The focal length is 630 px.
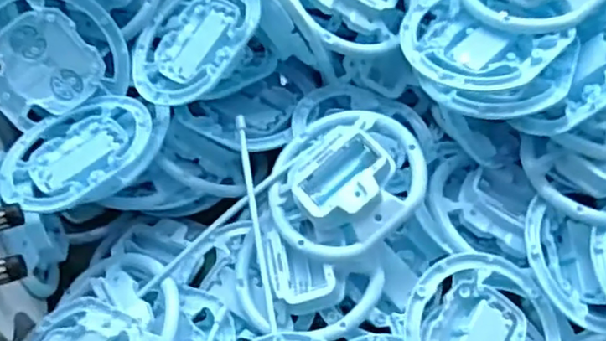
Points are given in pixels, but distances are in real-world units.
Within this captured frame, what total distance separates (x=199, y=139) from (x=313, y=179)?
0.385 ft

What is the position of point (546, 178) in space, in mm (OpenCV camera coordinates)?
(164, 5, 414)

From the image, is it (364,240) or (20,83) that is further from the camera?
(20,83)

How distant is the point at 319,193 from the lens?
40.0 centimetres

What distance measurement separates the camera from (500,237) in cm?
40.6

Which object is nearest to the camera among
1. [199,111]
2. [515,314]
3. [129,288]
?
[515,314]

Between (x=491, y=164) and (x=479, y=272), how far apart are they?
84 mm

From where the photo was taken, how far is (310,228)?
0.415 m

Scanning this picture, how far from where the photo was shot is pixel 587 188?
39.8 cm

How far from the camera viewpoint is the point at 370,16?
1.471 ft

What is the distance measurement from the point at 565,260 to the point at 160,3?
13.24 inches

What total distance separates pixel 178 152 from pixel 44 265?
0.122 meters

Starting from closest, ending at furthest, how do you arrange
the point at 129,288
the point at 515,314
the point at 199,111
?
1. the point at 515,314
2. the point at 129,288
3. the point at 199,111

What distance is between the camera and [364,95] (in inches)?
19.26

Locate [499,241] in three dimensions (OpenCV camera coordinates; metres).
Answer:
(0.130, 0.047, 0.406)

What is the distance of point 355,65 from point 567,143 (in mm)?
168

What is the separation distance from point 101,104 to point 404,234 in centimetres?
23.4

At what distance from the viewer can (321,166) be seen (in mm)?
402

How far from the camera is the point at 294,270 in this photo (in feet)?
1.334

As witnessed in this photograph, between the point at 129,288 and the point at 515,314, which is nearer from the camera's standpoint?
the point at 515,314

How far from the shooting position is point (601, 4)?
40.1cm

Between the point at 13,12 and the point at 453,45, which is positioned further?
the point at 13,12

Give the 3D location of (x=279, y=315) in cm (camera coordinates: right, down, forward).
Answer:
(-1.5, 9.3, 39.8)
